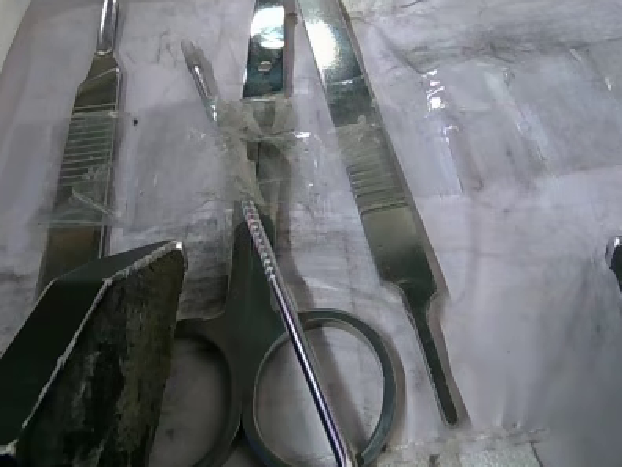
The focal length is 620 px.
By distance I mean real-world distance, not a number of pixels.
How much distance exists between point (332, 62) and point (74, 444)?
9.9cm

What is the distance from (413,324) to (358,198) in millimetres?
27

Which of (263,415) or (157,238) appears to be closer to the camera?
(263,415)

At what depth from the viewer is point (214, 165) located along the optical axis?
0.122 metres

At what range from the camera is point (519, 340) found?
0.092 m

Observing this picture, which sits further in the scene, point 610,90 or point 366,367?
point 610,90

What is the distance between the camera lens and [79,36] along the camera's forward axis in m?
0.158

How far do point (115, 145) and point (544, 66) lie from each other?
9.1 centimetres

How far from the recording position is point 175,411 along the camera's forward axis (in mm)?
93

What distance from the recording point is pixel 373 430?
0.088 m

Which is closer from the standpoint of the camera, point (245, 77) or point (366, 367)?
point (366, 367)

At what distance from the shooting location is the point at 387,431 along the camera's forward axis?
8.7cm

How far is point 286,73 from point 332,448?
0.277ft

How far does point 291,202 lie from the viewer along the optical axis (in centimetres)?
11.4

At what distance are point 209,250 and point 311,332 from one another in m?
0.025

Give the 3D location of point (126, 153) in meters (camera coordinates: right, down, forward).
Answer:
(-0.038, -0.017, 0.127)

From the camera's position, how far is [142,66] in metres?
0.147

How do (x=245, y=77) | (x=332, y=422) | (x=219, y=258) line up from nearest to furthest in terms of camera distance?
(x=332, y=422) → (x=219, y=258) → (x=245, y=77)

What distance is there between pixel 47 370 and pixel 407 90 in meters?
0.091

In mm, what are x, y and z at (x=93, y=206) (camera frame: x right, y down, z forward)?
(-42, -5, 119)

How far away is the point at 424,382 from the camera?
3.57 inches

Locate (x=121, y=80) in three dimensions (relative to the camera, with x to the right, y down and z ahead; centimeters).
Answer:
(-4.4, -3.6, 14.4)

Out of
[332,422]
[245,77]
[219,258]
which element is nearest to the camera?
[332,422]
